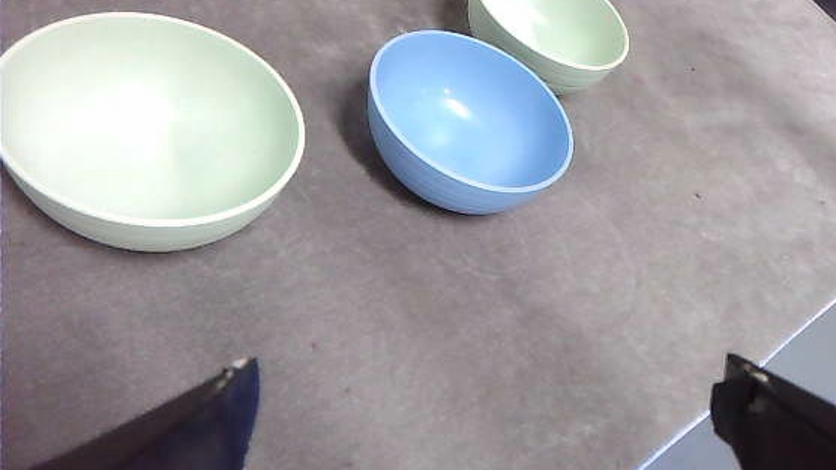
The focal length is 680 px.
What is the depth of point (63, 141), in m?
0.343
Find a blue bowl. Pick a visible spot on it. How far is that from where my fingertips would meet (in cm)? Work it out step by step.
Where the fingertips would meet: at (490, 380), depth ≈ 13.3 cm
Blue bowl: at (475, 135), depth ≈ 48.4 cm
Ahead = object depth − fingertip depth = 48.4 − 13.3 = 35.1 cm
Right of the fingertips ≈ -1.2 cm
Down from the fingertips ≈ -10.3 cm
Distance = √(ahead² + right² + down²) = √(35.1² + (-1.2)² + (-10.3)²) = 36.6 cm
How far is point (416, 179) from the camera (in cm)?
39.9
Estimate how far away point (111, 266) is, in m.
0.331
